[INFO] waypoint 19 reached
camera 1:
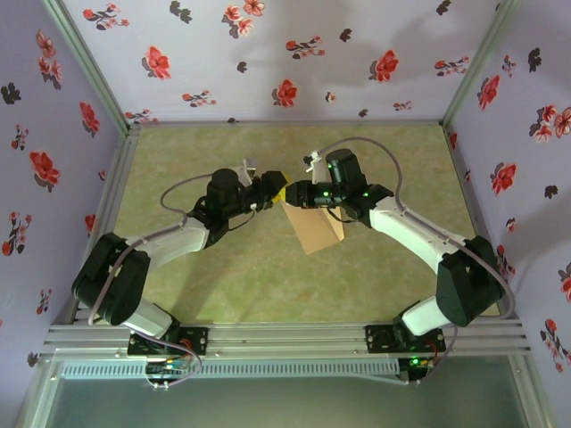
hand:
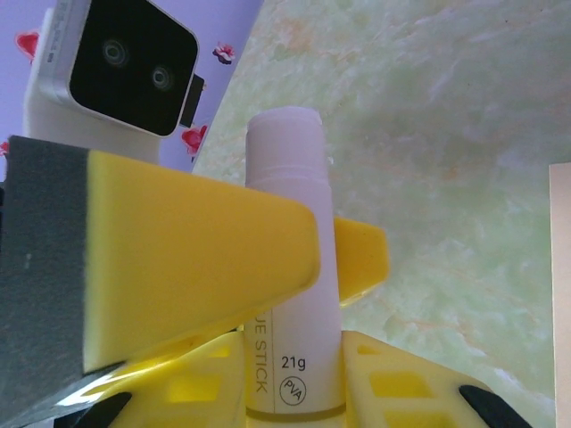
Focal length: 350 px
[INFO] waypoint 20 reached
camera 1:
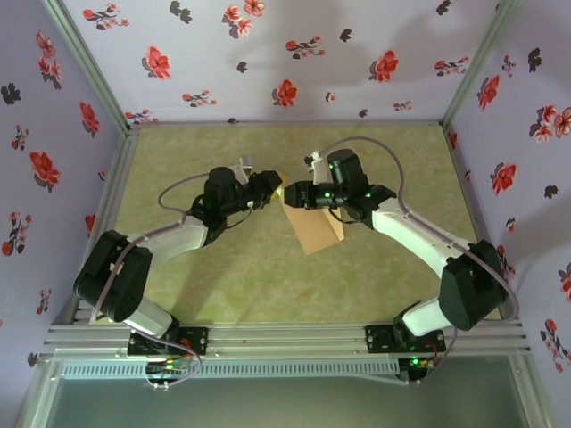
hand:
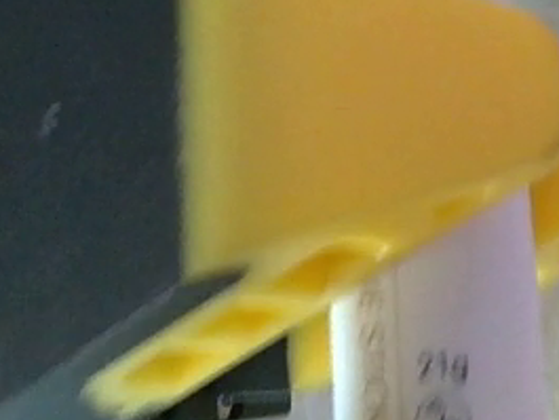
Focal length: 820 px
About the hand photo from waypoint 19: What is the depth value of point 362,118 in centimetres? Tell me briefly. Close to 36.4 cm.
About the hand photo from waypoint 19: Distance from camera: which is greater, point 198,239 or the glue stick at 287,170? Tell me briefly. The more distant is the glue stick at 287,170.
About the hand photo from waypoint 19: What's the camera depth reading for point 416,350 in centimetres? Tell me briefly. Looks like 26.3 cm.
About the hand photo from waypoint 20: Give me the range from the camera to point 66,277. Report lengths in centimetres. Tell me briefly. 8.0 cm, roughly.
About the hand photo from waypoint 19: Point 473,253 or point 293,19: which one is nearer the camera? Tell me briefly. point 473,253
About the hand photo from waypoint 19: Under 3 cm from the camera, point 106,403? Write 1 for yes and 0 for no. 0
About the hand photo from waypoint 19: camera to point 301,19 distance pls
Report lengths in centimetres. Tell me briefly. I'd estimate 49.5 cm.
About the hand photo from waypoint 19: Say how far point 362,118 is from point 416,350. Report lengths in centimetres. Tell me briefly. Close to 22.9 cm.
